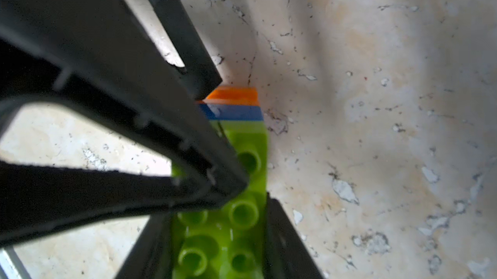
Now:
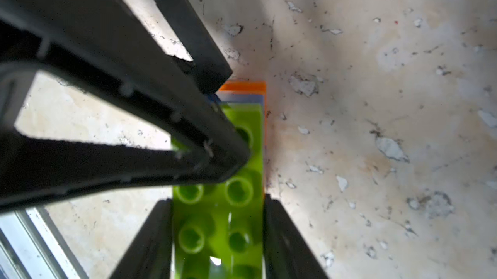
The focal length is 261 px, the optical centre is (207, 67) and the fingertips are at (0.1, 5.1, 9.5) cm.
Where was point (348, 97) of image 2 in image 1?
[313, 140]
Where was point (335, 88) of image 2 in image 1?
[303, 130]
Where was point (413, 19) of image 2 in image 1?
[380, 78]
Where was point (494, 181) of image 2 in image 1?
[425, 228]
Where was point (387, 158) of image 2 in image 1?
[340, 198]
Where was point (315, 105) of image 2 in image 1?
[282, 143]
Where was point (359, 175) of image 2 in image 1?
[313, 211]
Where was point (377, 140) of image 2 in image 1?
[333, 182]
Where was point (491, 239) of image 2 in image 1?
[415, 276]
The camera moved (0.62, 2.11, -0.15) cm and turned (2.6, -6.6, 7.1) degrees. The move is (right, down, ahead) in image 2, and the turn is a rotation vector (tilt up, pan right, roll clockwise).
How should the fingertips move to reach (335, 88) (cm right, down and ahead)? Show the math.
In image 1: (303, 130)
Lens distortion: small
Without the rotation = (303, 130) rotated by (-2.6, 6.6, -7.1) degrees = (349, 131)
Disparity in y = 131 - 88 = 43 px
Pixels from centre = 131 - 67 = 64 px
Depth = (focal length * move down - pixels from centre * move ahead) / disparity = (261 * 2.11 - 64 * (-0.15)) / 43 = (550.71 - (-9.6)) / 43 = 560.31 / 43 = 13.0 cm
Right of the camera = (x - centre x) * depth / focal length = (335 - 207) * 13.0 / 261 = 6.4 cm
Down from the camera = (y - centre y) * depth / focal length = (88 - 67) * 13.0 / 261 = 1.0 cm
From the fingertips = (right, down, depth) - fingertips = (6.4, 1.0, 13.0) - (0.1, 5.1, 9.5) = (6.3, -4.1, 3.5) cm
Between the fingers? no
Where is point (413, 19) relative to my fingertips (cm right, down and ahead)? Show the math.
In image 1: (380, 78)
Lens distortion: small, but non-square pixels can throw off triangulation
Estimated depth: about 12.8 cm
Right of the camera: about 10.1 cm
Down from the camera: about -2.2 cm
From the fingertips = (right, down, depth) - fingertips = (10.1, -2.2, 12.8) - (0.1, 5.1, 9.5) = (10.0, -7.3, 3.3) cm
Between the fingers? no
